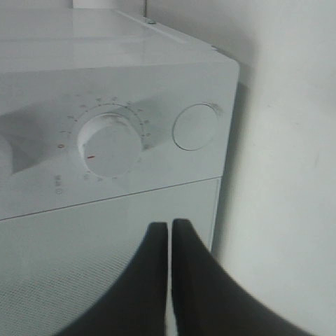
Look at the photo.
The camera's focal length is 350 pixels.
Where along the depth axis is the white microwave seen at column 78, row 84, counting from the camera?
Estimated at 198 mm.
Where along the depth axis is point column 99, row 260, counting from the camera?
Estimated at 273 mm.
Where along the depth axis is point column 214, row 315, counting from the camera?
Estimated at 68 mm.
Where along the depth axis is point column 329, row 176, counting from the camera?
Estimated at 193 mm.
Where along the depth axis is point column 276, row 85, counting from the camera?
Estimated at 228 mm.
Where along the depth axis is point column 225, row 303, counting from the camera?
Estimated at 73 mm.
